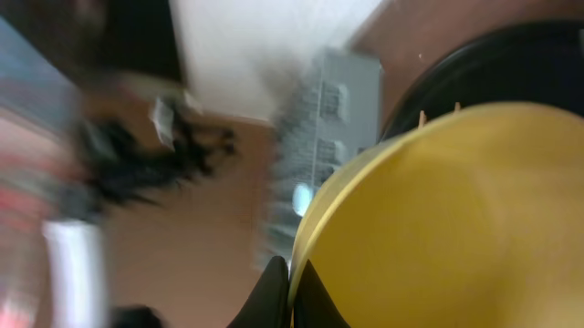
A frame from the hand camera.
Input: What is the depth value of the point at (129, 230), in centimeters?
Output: 91.8 centimeters
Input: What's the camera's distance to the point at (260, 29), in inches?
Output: 25.4 inches
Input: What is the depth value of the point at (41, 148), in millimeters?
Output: 1425 millimeters
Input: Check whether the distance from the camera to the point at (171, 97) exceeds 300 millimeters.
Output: yes
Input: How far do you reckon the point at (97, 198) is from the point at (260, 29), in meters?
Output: 0.461 meters
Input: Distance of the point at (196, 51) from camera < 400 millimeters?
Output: no
